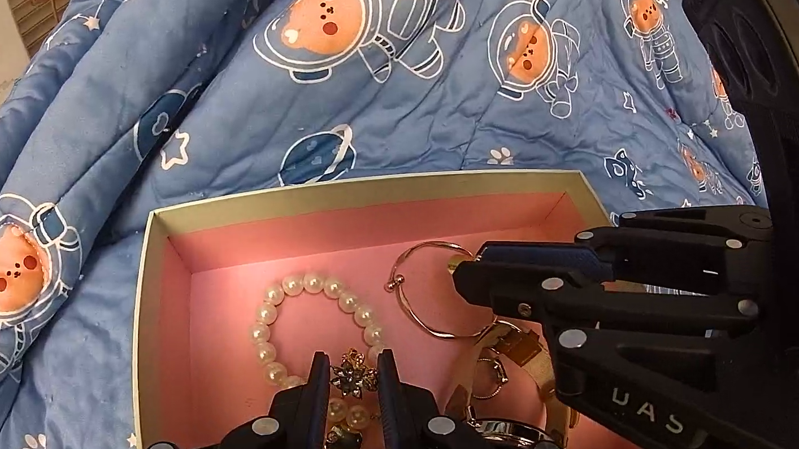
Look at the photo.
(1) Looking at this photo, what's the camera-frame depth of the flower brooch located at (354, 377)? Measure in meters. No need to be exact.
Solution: 0.14 meters
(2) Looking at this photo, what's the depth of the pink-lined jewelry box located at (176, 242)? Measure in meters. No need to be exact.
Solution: 0.13 meters
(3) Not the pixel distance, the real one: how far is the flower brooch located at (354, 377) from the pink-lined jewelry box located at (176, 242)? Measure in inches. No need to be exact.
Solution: 4 inches
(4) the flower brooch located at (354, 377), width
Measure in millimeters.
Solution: 16 millimeters
